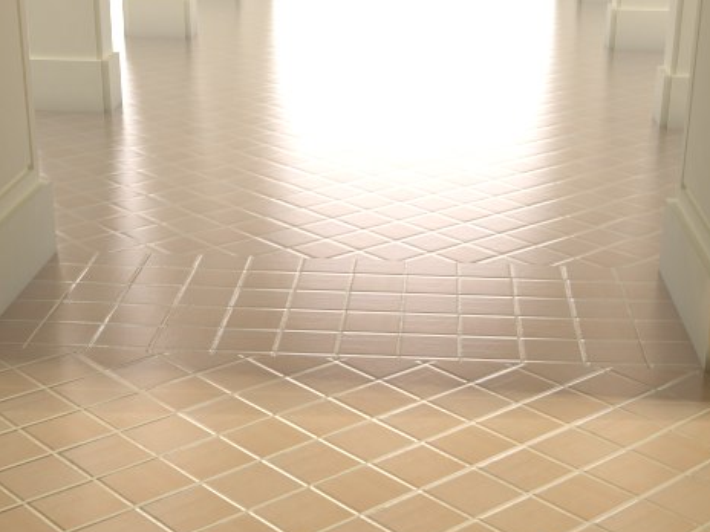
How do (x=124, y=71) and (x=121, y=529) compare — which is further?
(x=124, y=71)

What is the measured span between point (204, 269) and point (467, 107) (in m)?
4.81

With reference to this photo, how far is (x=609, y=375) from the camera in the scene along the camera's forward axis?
6229 mm

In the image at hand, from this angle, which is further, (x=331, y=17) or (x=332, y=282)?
(x=331, y=17)

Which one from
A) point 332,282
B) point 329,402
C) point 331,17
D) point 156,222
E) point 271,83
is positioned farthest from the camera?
point 331,17

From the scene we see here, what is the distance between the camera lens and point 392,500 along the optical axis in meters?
5.06

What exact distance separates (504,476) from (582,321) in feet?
5.97

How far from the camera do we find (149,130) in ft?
35.5

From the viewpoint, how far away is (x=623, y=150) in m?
10.4

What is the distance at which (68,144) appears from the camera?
10367 millimetres

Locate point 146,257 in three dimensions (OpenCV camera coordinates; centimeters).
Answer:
(-121, -4, 781)

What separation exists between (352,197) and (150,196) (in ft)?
4.41

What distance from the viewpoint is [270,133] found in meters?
10.8

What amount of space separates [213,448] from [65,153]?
16.8 feet

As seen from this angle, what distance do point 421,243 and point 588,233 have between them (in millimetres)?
1085

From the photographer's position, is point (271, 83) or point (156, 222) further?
point (271, 83)

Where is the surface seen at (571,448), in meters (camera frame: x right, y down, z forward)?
(0.90, 0.76, 5.49)

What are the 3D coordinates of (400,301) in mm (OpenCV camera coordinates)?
(241, 195, 7145)

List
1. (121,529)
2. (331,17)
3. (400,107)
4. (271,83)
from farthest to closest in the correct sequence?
(331,17)
(271,83)
(400,107)
(121,529)

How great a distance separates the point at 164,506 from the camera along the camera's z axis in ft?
16.4

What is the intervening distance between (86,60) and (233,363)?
5.71 meters

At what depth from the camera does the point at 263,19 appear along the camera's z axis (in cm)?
1648

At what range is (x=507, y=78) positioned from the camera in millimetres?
13123
